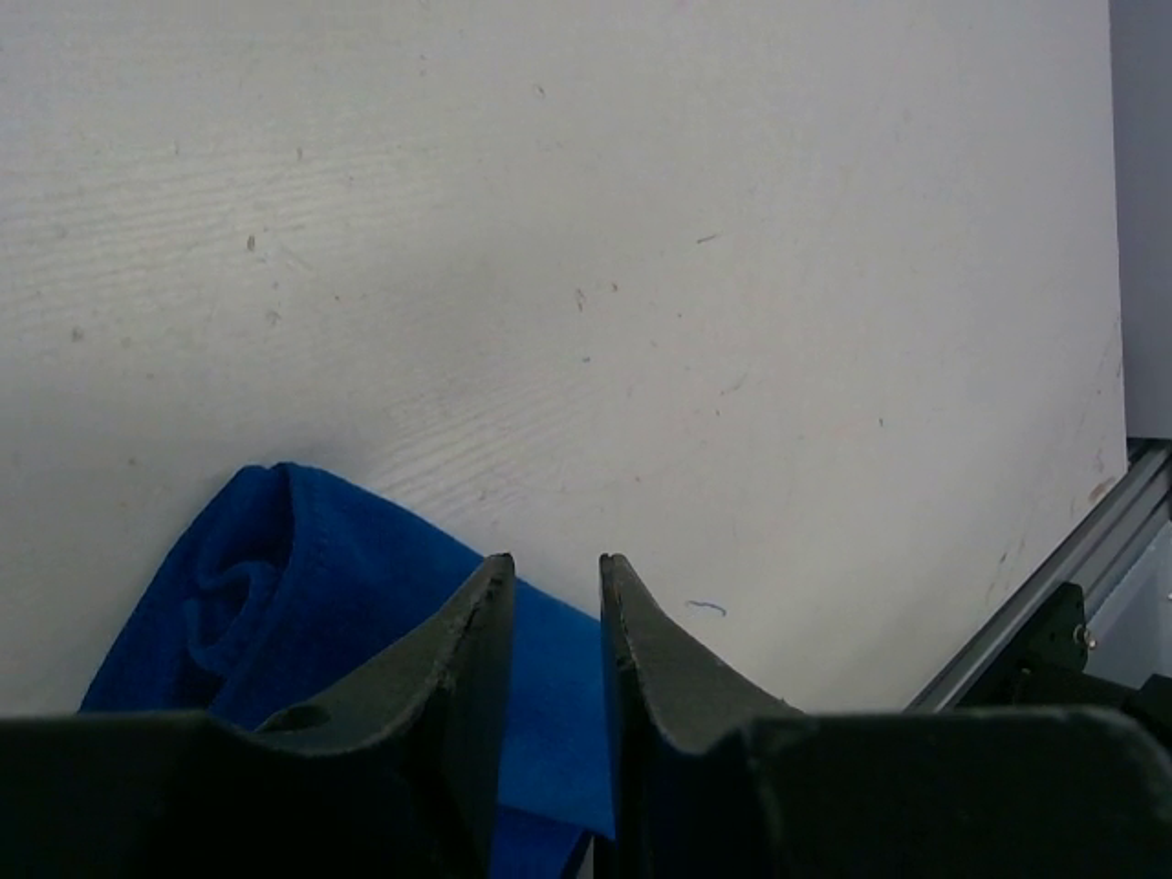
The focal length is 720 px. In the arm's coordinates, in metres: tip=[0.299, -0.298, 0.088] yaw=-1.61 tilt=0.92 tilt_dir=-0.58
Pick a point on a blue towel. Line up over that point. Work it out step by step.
Blue towel: at (303, 572)
Where the gripper would land: (418, 507)
Offset right in the picture: about -0.041 m
Offset up in the picture: about -0.007 m
Picture right, in the arm's axes = (cos(yaw), sin(yaw)) = (cos(-1.61), sin(-1.61)) = (-0.039, -0.999)
Picture up, in the arm's axes = (-sin(yaw), cos(yaw)) = (0.999, -0.039)
Move = offset right * picture right + offset up * picture up = -0.041 * (-0.039, -0.999) + (-0.007) * (0.999, -0.039) = (-0.005, 0.041) m
Goal = tip + move = (0.299, -0.298) + (-0.005, 0.041) = (0.294, -0.257) m
Distance to move = sqrt((-0.005)^2 + 0.041^2) = 0.041 m
Already lined up (within 0.02 m)? 0.041 >= 0.02, so no
